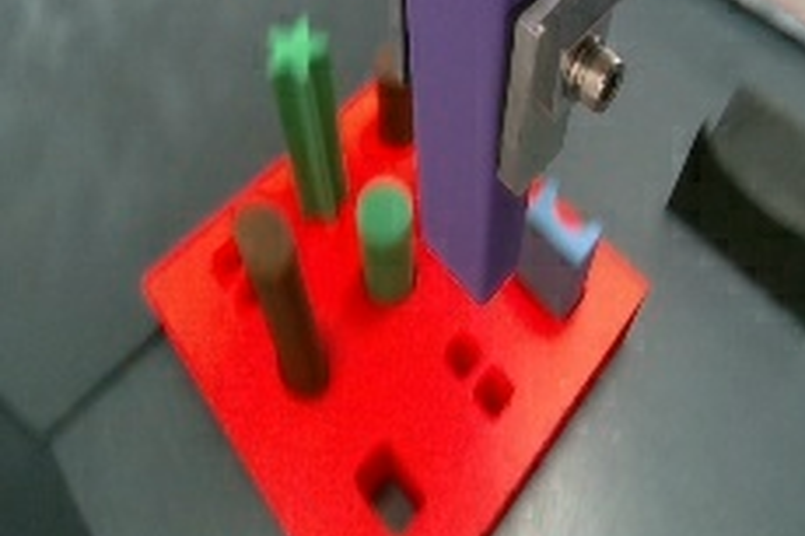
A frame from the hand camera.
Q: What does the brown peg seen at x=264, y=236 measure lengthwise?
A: It measures roughly 10.1 centimeters.
